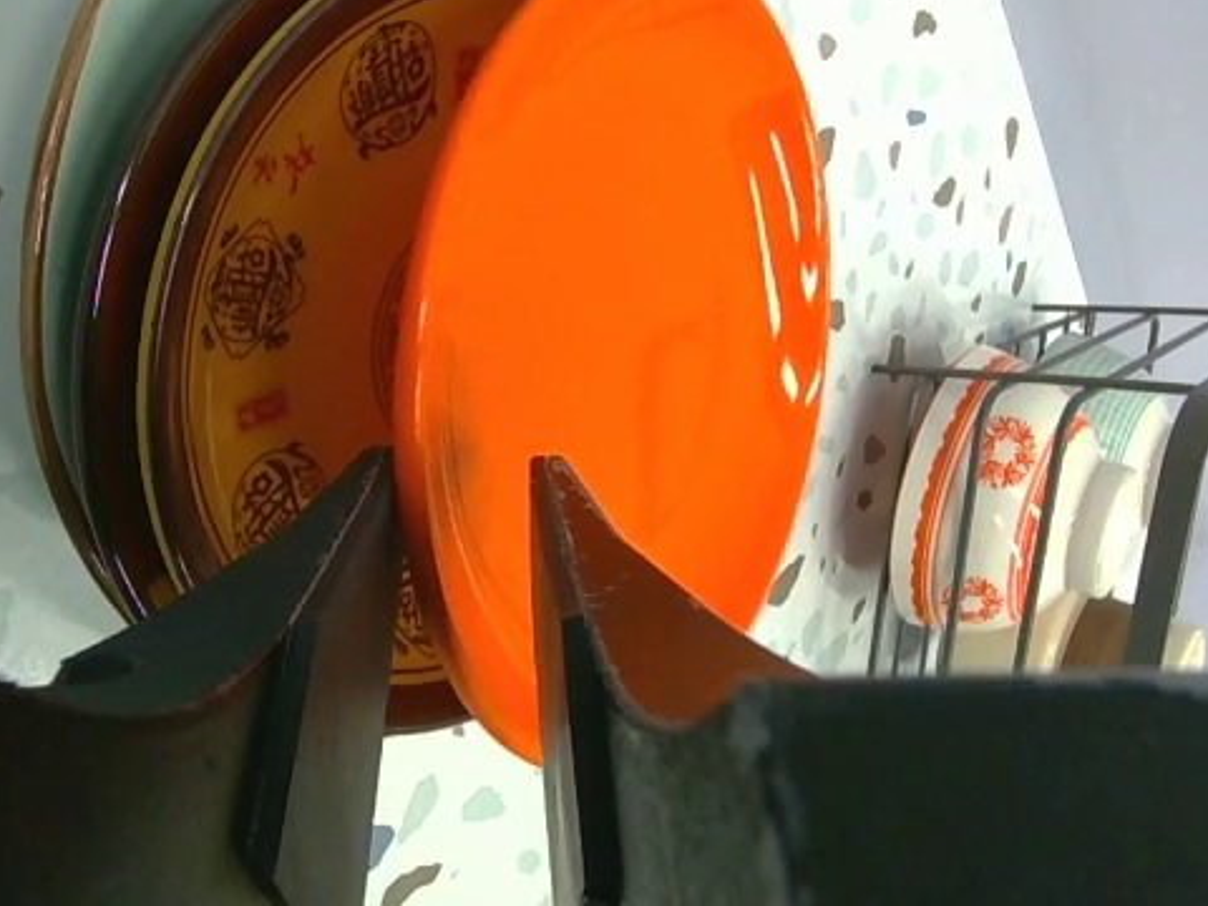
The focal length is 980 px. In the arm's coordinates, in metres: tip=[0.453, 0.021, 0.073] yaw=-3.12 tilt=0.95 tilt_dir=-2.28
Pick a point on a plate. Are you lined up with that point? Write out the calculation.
Plate: at (278, 275)
Spot straight below the gripper: (326, 417)
Error right in the image ≈ -0.009 m
Error up in the image ≈ 0.027 m
Image right, in the arm's axes = (cos(yaw), sin(yaw)) = (cos(-3.12), sin(-3.12)) = (-1.000, -0.022)
Image up, in the arm's axes = (-sin(yaw), cos(yaw)) = (0.022, -1.000)
Move = error right * image right + error up * image up = -0.009 * (-1.000, -0.022) + 0.027 * (0.022, -1.000) = (0.010, -0.027) m
New position = tip + move = (0.453, 0.021) + (0.010, -0.027) = (0.463, -0.006) m
Distance to move = sqrt(0.010^2 + (-0.027)^2) = 0.029 m
Lined up (within 0.02 m)? 0.029 >= 0.02, so no
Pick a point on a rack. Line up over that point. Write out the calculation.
Rack: at (1199, 403)
Spot straight below the gripper: (326, 417)
Error right in the image ≈ 0.238 m
Error up in the image ≈ -0.026 m
Image right, in the arm's axes = (cos(yaw), sin(yaw)) = (cos(-3.12), sin(-3.12)) = (-1.000, -0.022)
Image up, in the arm's axes = (-sin(yaw), cos(yaw)) = (0.022, -1.000)
Move = error right * image right + error up * image up = 0.238 * (-1.000, -0.022) + (-0.026) * (0.022, -1.000) = (-0.239, 0.021) m
New position = tip + move = (0.453, 0.021) + (-0.239, 0.021) = (0.214, 0.042) m
Distance to move = sqrt((-0.239)^2 + 0.021^2) = 0.240 m
Lined up to begin with (within 0.02 m)? 0.240 >= 0.02, so no
